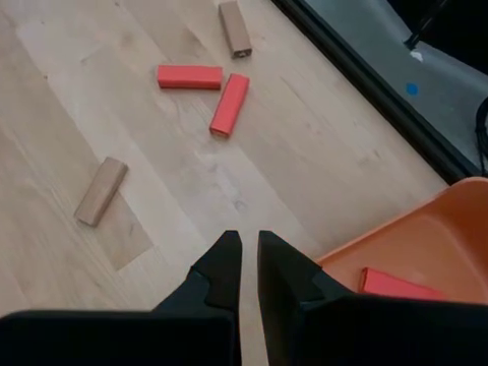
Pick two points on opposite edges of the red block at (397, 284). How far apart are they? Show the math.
Physical size ≈ 7.4 cm
Endpoints: (363, 279), (436, 290)
Size in the image = √((436 − 363)² + (290 − 279)²) = 74 px
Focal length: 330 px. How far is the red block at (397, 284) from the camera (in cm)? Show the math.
Distance = focal length × physical size / size in the image = 330 × 7.4 / 74 = 33.0 cm
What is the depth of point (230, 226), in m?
0.353
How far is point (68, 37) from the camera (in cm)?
42.9
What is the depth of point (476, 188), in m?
0.285
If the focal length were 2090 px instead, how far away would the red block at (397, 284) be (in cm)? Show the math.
Distance = focal length × physical size / size in the image = 2090 × 7.4 / 74 = 209.0 cm
